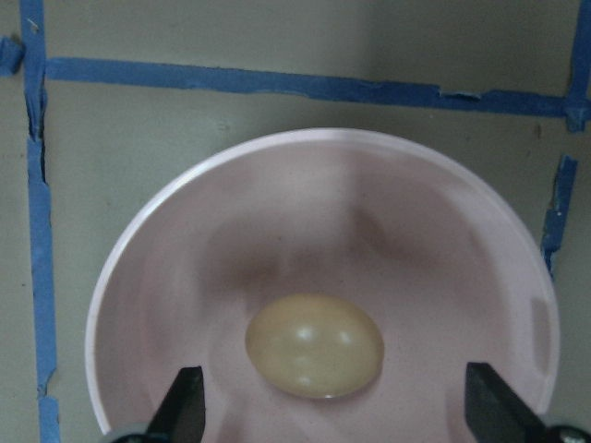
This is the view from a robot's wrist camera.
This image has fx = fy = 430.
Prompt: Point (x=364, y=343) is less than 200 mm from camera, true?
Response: yep

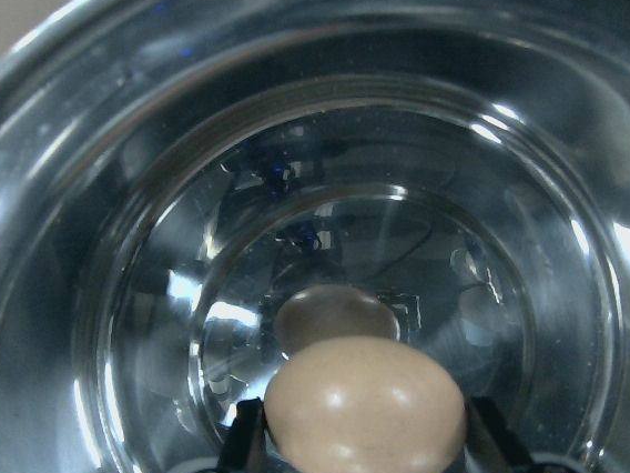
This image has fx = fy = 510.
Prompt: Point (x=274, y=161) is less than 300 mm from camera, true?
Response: yep

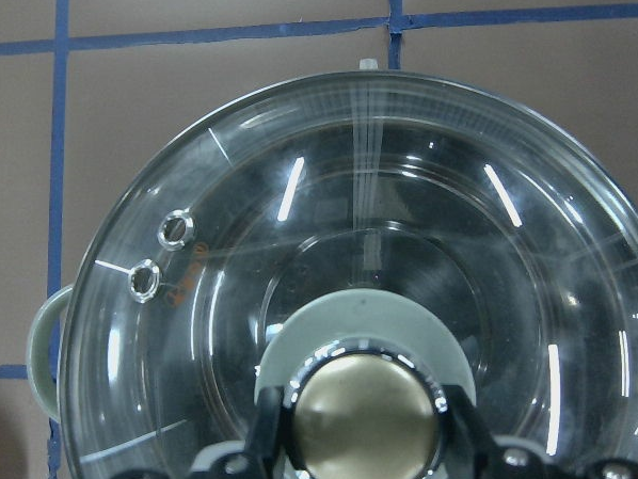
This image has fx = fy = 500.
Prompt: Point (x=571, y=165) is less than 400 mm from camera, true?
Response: yep

